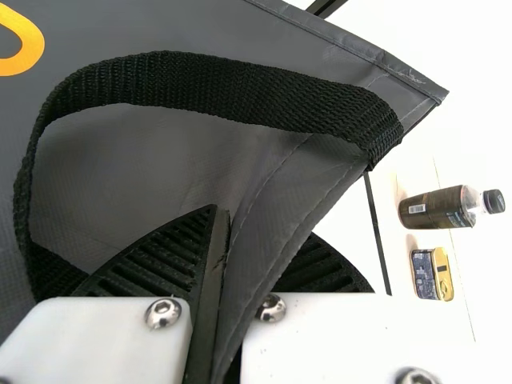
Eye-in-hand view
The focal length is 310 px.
1. How broad is the bottle seen at [454, 207]?
7.1 cm
2. From where this photo was taken, how far away is the bottle seen at [454, 207]?
53.9 cm
